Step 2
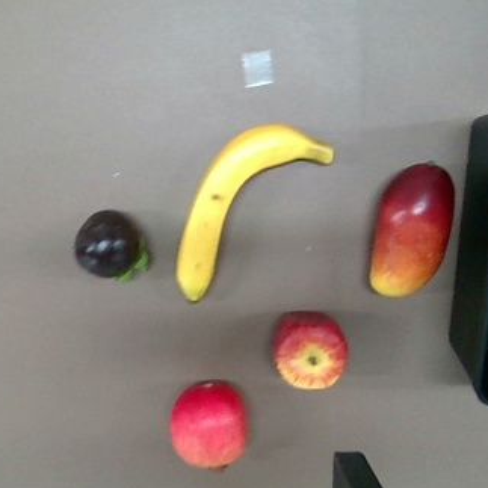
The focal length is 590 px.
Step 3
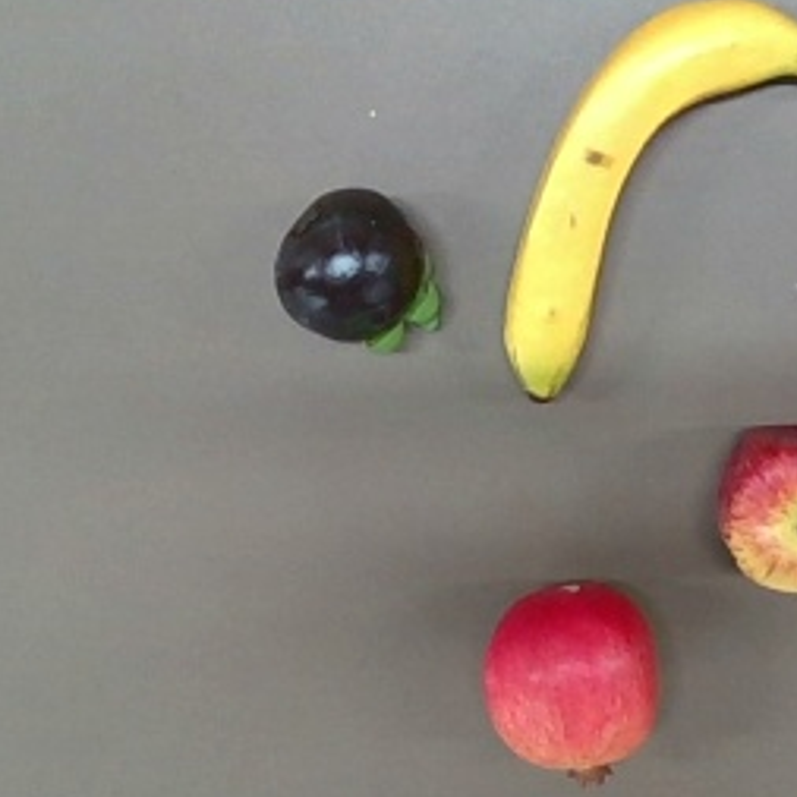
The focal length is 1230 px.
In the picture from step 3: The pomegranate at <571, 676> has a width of 0.074m.
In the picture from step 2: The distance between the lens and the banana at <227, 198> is 0.516m.
